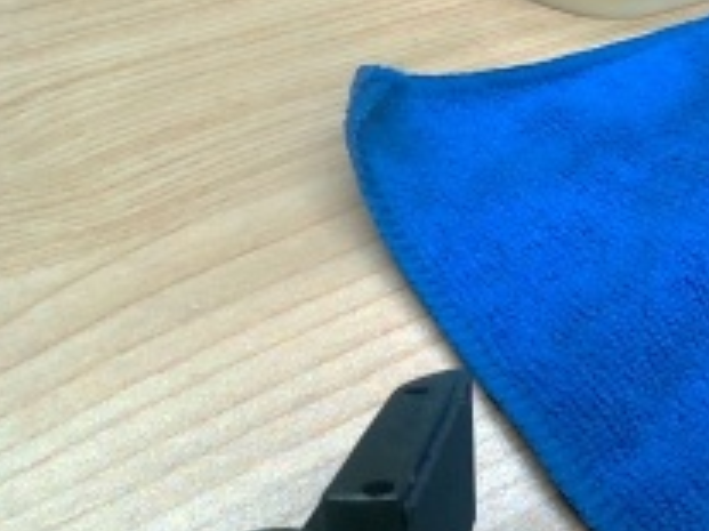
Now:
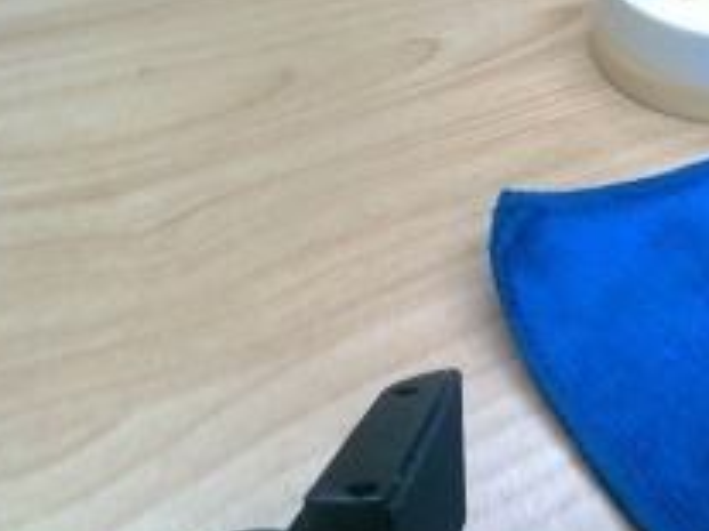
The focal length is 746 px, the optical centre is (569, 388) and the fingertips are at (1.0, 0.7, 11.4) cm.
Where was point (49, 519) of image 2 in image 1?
out of view
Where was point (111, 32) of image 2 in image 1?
out of view
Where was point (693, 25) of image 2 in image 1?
out of view
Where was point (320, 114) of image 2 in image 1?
[181, 1]
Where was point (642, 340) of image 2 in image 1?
[508, 222]
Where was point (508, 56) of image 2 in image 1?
out of view
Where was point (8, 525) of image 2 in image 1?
out of view
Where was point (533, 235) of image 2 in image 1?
[396, 116]
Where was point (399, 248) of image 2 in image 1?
[259, 135]
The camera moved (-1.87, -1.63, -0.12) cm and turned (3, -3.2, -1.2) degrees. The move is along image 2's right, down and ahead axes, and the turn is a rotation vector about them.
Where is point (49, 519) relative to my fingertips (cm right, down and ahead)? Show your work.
Match in image 1: out of view, so can't triangulate
Depth ≈ 12.5 cm
Right of the camera = (x - centre x) · depth / focal length = (49 - 569) · 12.5 / 746 = -8.7 cm
Down from the camera = (y - centre y) · depth / focal length = (519 - 388) · 12.5 / 746 = 2.2 cm
Offset = (right, down, depth) - fingertips = (-8.7, 2.2, 12.5) - (1.0, 0.7, 11.4) = (-9.7, 1.5, 1.1) cm
Between the fingers? no
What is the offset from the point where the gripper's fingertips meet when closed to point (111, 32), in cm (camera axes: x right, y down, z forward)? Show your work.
Match in image 1: out of view, so can't triangulate
Depth ≈ 20.5 cm
Right of the camera ≈ -12.7 cm
Down from the camera ≈ -9.9 cm
Offset = (right, down, depth) - fingertips = (-12.7, -9.9, 20.5) - (1.0, 0.7, 11.4) = (-13.7, -10.6, 9.1) cm
Between the fingers? no
